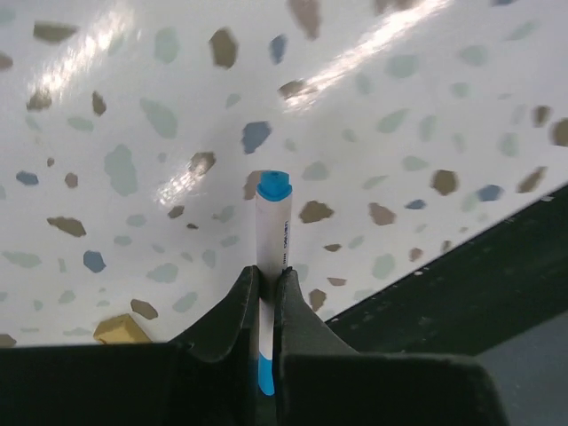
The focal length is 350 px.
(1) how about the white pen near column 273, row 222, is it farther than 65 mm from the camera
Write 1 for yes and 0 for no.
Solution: 1
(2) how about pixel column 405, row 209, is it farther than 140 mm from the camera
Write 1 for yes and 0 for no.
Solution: 1
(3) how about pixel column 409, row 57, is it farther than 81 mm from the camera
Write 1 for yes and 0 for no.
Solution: 1
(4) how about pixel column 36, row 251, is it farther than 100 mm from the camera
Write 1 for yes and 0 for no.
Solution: 1
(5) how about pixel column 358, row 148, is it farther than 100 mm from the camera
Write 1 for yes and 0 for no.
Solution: 1
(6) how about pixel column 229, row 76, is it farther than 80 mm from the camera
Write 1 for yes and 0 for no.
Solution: 1
